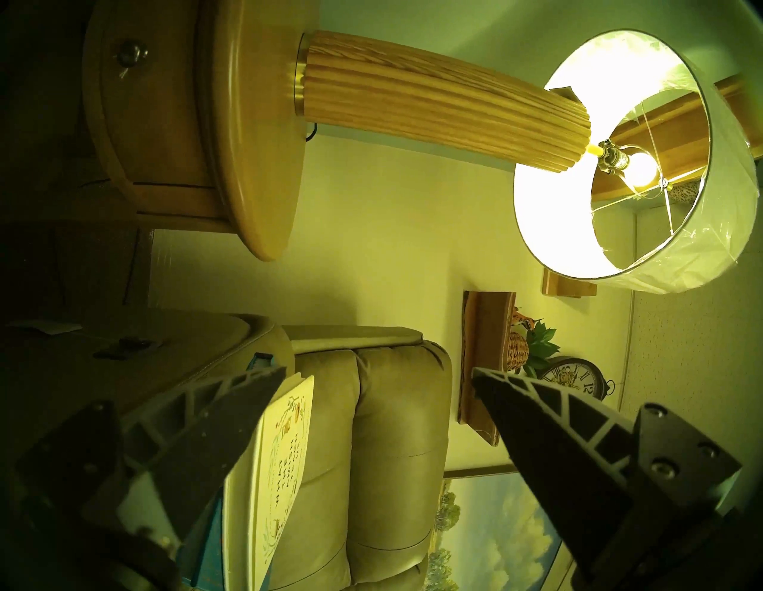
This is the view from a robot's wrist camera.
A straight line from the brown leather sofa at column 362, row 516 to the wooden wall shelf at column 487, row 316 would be 0.871 metres long.
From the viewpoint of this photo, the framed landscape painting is 1.291 metres away.
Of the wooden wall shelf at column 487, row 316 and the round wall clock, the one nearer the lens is the wooden wall shelf.
